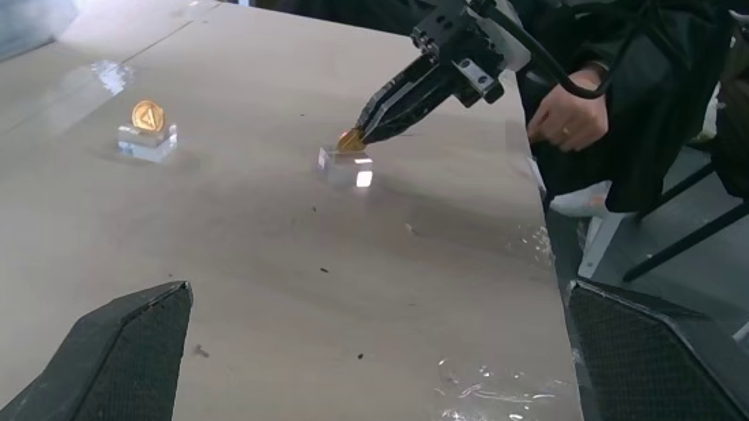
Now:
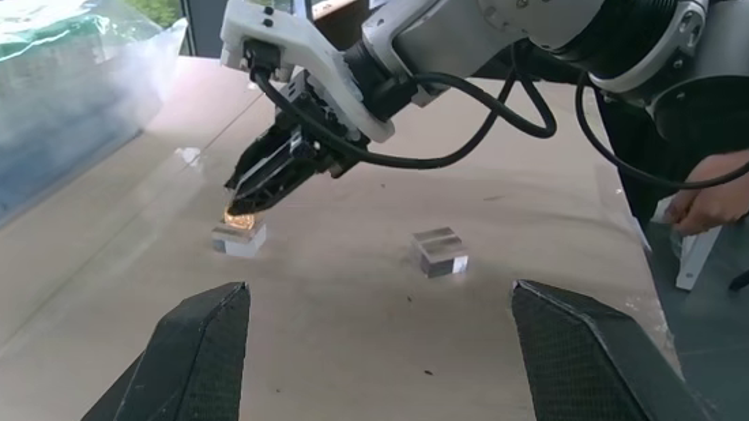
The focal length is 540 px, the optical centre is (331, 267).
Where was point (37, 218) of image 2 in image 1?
out of view
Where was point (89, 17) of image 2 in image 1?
out of view
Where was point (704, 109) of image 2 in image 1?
moved
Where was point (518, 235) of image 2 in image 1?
[427, 165]
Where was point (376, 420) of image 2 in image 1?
[268, 305]
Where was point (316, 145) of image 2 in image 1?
moved
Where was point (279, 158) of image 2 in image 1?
moved
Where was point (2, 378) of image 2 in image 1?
out of view
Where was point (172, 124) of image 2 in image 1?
[88, 38]
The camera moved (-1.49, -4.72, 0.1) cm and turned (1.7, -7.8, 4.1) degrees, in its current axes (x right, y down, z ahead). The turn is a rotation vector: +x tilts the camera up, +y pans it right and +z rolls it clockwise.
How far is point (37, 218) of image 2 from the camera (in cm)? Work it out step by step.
Match in image 1: out of view, so can't triangulate
Depth ≈ 42.6 cm
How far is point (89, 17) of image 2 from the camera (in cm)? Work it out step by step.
Match in image 1: out of view, so can't triangulate
Depth ≈ 44.3 cm
